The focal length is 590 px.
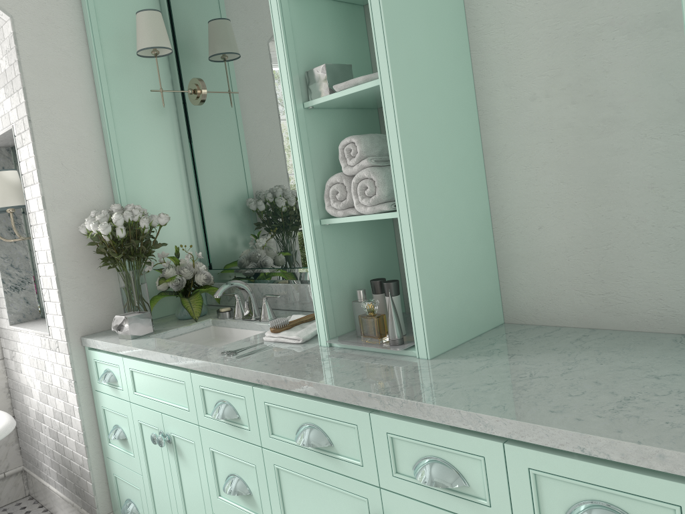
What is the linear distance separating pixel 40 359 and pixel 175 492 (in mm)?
1330

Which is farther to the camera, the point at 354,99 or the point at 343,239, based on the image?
the point at 343,239

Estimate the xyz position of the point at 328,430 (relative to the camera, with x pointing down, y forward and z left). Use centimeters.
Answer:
(58, 174, 4)

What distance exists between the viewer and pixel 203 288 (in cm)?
310

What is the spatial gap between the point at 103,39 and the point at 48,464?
245cm

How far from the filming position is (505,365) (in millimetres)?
1639

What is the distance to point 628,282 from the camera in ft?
5.83

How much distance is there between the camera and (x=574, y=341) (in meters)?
1.77

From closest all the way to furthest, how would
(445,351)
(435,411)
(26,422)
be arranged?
(435,411) < (445,351) < (26,422)

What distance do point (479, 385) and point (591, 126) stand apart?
858mm

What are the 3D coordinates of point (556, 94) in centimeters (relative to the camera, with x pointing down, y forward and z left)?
(-43, 185, -67)

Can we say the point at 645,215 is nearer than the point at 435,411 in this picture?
No

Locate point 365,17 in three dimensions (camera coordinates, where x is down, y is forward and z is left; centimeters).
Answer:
(-85, 234, -9)

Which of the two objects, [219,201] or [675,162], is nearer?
[675,162]

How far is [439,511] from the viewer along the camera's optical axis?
4.83 ft

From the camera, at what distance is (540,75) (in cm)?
187

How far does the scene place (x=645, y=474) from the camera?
43.4 inches

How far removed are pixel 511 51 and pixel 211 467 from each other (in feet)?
6.06

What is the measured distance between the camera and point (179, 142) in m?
3.40

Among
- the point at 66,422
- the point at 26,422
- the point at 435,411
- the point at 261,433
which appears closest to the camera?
the point at 435,411

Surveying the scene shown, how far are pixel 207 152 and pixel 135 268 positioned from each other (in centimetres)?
74

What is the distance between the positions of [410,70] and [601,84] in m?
0.56

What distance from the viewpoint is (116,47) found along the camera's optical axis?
10.4 feet
